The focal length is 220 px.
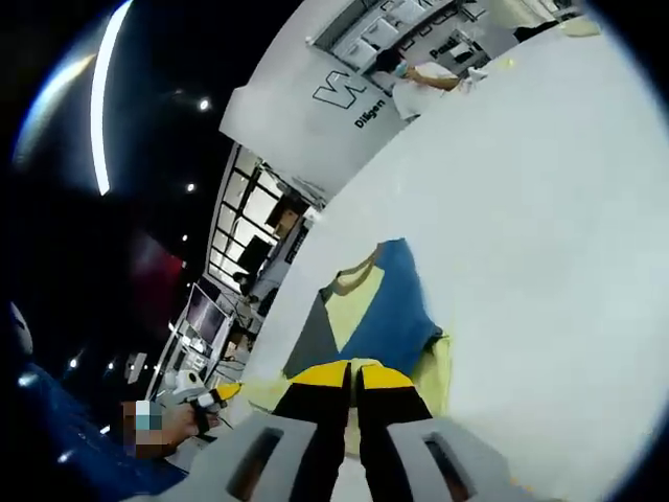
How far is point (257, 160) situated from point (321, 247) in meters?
3.530

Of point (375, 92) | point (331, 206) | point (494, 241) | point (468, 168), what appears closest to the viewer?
point (494, 241)

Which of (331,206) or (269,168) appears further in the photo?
(269,168)

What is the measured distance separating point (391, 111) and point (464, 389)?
108.98 inches

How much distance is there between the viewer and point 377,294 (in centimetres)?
30.0

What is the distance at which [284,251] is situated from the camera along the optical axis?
8.278 ft

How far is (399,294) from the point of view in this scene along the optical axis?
25.6 cm

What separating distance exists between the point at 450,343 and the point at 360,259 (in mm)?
286

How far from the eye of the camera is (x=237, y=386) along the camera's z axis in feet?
1.077

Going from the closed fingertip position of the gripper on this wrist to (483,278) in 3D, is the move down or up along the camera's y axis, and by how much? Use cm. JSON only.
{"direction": "up", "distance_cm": 3.7}

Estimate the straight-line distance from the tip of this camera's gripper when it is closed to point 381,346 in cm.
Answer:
11.1

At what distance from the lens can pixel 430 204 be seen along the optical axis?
0.332 meters

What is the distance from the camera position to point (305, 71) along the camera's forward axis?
74.87 inches

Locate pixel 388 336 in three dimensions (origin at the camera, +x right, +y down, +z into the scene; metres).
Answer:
(0.046, 0.084, 0.228)

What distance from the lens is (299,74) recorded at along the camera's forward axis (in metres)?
1.934

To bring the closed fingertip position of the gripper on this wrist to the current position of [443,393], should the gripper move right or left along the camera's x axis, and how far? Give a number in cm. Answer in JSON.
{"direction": "right", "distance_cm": 6.6}

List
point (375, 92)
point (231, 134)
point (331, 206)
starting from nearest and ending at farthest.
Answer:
point (331, 206) < point (375, 92) < point (231, 134)

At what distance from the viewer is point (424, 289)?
0.237m

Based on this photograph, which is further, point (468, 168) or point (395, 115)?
point (395, 115)

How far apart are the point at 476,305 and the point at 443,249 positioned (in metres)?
0.096

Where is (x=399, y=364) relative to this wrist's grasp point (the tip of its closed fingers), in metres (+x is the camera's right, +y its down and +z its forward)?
(0.040, 0.045, 0.062)

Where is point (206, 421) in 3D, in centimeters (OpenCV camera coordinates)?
(-28.4, 33.1, 28.6)

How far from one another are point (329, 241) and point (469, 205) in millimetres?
530

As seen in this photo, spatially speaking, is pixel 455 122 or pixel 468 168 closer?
pixel 468 168

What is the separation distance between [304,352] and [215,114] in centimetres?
353.2

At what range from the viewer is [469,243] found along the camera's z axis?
0.216m

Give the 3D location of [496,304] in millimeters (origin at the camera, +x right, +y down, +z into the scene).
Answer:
(125, 38, 151)
